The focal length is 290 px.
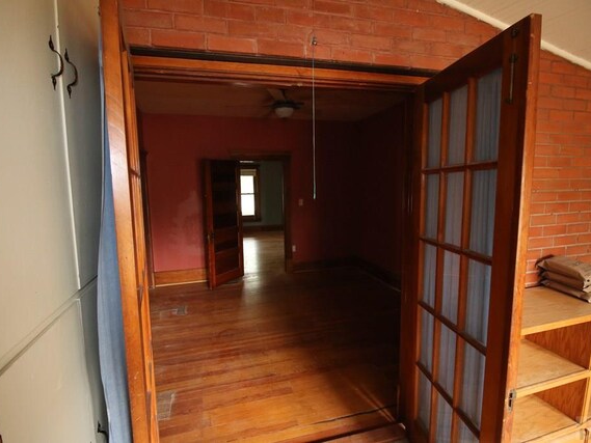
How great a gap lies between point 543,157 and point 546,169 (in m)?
0.10

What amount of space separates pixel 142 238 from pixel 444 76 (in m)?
1.57

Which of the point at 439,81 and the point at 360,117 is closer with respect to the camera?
the point at 439,81

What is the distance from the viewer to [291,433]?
1.84 meters

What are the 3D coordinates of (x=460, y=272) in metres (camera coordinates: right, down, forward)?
(0.73, 0.23, 1.33)

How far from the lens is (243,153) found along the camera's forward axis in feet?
15.4

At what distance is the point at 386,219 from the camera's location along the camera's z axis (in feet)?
14.5

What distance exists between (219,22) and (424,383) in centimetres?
215

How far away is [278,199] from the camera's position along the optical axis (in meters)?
10.4

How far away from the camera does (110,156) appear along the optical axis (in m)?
0.85

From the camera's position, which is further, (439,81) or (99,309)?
(439,81)

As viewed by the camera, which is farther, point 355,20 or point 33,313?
point 355,20

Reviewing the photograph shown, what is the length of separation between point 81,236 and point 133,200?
0.75ft

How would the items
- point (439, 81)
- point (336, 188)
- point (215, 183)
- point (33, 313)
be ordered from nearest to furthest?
point (33, 313) < point (439, 81) < point (215, 183) < point (336, 188)

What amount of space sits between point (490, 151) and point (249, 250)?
6369 millimetres

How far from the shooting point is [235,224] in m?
4.89

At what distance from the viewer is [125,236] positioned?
86 centimetres

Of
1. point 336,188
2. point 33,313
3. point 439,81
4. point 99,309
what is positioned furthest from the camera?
point 336,188

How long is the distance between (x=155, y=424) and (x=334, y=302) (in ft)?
9.17

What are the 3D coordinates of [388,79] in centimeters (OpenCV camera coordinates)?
(50, -76, 158)

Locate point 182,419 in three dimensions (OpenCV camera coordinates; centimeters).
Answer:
(-76, 133, 193)

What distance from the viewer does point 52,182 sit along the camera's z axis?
2.74 ft

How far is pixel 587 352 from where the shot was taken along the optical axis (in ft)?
5.16
